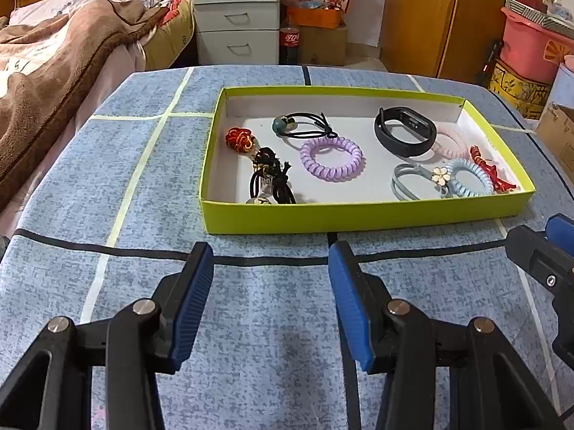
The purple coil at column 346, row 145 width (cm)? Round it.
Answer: approximately 5 cm
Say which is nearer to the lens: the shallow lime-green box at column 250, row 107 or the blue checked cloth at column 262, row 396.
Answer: the blue checked cloth
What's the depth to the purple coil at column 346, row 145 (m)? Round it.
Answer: approximately 0.26 m
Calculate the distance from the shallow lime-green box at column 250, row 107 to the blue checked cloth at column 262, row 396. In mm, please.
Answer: approximately 252 mm
